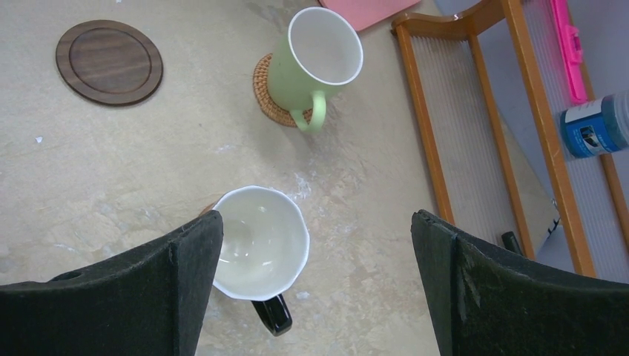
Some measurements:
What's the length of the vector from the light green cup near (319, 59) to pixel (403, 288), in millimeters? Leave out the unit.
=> 308
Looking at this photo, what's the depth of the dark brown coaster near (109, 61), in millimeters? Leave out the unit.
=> 316
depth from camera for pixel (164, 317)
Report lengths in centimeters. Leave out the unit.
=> 9.3
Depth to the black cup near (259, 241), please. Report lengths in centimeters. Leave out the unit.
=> 32.0
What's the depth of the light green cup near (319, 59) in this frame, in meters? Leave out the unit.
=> 0.358
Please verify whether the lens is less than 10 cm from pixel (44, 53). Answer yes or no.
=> no
